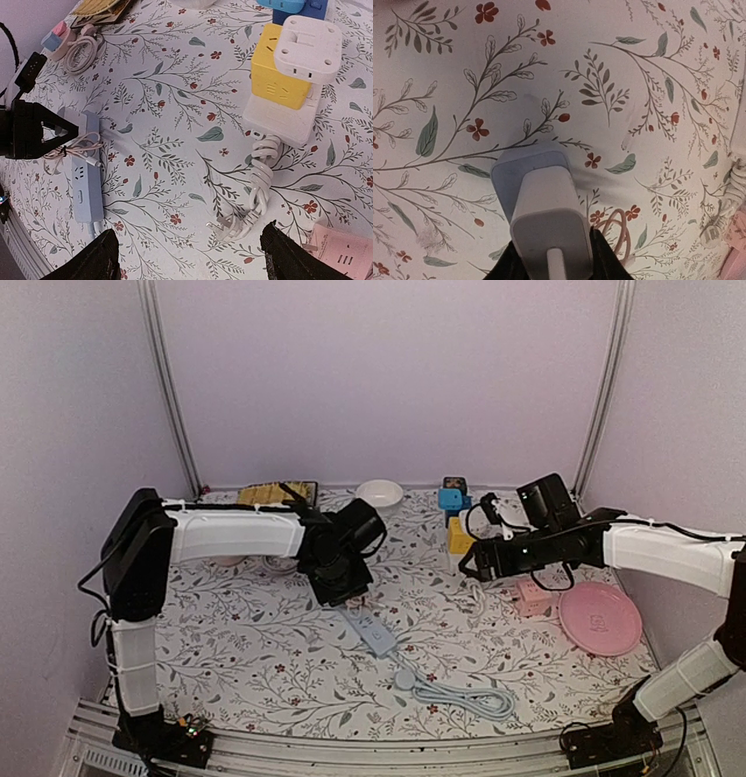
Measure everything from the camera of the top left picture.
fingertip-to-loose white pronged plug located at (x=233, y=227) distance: 10.9 cm.
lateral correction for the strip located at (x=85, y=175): Left.
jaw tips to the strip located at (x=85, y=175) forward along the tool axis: 15.0 cm.
